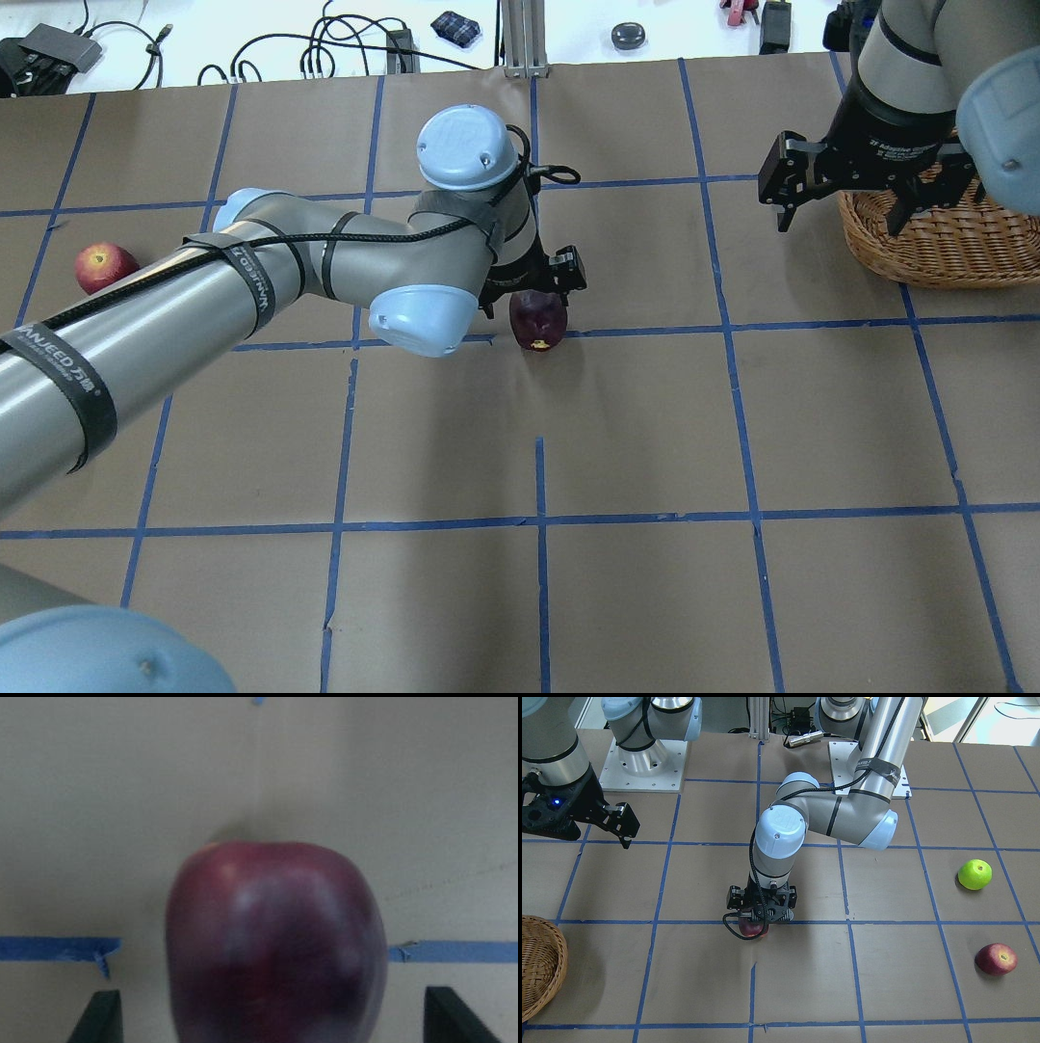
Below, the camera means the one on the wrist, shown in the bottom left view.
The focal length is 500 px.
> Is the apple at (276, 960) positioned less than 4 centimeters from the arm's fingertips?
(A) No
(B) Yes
B
